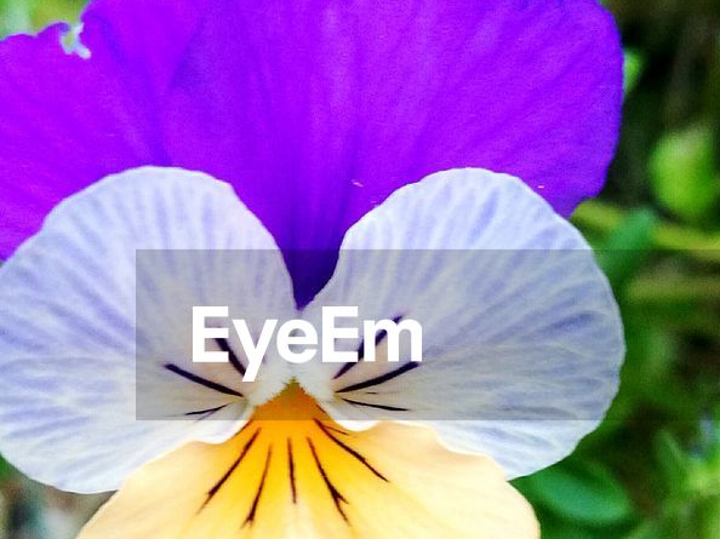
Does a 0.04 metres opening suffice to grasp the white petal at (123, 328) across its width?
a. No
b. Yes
b

